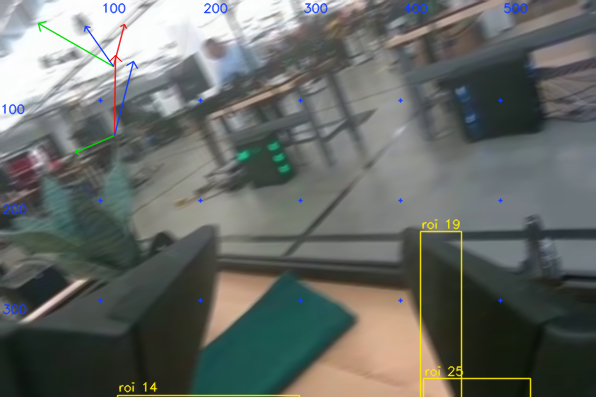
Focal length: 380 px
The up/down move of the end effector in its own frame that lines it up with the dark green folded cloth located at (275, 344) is 214mm down.
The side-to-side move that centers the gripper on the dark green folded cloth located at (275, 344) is 15mm left.
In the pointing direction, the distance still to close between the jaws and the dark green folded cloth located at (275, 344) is 186mm.
